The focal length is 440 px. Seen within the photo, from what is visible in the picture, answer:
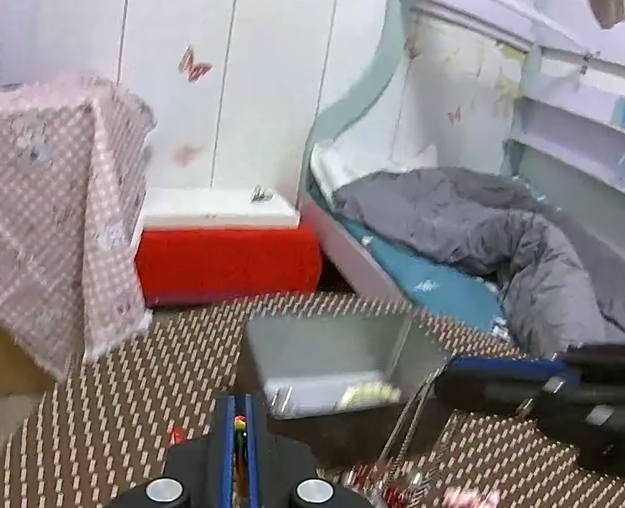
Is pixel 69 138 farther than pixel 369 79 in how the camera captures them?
No

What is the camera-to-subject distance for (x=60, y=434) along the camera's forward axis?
24.7 cm

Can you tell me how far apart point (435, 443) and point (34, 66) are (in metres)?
1.65

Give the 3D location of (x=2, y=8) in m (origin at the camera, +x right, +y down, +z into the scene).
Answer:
(-0.984, -0.875, 1.050)

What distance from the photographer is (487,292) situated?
49.08 inches

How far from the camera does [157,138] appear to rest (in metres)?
1.57

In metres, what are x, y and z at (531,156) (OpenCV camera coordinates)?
(1.171, -0.529, 2.103)

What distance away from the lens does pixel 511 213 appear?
1213mm

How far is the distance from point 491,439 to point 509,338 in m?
0.79

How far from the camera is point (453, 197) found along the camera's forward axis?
5.194 ft

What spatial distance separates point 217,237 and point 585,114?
171.1 centimetres

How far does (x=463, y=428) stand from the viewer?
0.34m

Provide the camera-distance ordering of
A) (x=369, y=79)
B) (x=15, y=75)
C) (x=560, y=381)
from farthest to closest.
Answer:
1. (x=369, y=79)
2. (x=15, y=75)
3. (x=560, y=381)

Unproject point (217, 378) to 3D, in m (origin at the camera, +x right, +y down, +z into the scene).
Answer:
(-0.075, 0.100, 0.339)

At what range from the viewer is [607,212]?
1.65 m

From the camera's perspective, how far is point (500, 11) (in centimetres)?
178.2

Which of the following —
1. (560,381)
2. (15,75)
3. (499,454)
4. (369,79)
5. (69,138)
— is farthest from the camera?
(369,79)

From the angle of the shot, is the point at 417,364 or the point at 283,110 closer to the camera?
the point at 417,364

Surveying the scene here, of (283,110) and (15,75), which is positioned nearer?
(15,75)

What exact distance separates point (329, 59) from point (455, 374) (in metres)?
1.74

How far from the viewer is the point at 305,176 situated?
1.83 m

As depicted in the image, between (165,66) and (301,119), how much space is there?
0.58 meters

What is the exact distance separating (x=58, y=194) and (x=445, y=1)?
5.717 feet
